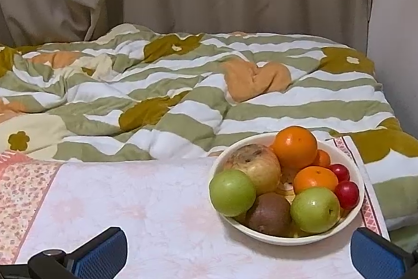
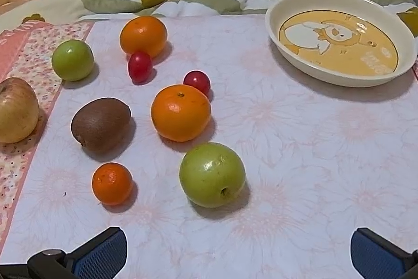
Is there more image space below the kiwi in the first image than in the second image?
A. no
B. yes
A
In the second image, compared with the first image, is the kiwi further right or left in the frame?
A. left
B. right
A
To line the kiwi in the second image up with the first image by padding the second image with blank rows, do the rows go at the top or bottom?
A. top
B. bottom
A
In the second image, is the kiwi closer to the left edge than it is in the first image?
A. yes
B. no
A
